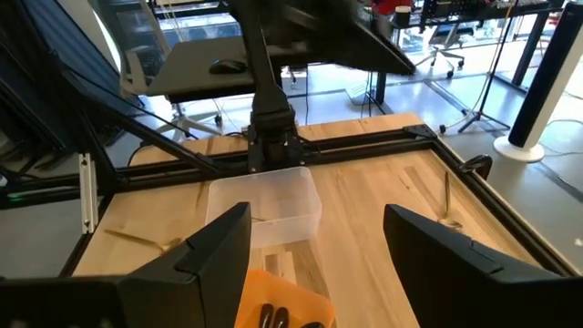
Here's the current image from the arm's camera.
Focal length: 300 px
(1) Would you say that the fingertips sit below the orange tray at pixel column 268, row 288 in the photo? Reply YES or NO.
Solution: NO
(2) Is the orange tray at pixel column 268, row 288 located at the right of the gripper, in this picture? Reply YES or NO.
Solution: NO
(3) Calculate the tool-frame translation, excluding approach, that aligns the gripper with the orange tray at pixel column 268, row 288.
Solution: 0.051 meters to the left / 0.247 meters down
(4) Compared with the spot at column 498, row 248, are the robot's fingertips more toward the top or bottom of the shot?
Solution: top
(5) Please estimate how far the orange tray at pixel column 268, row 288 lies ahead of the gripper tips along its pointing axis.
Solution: 0.222 meters
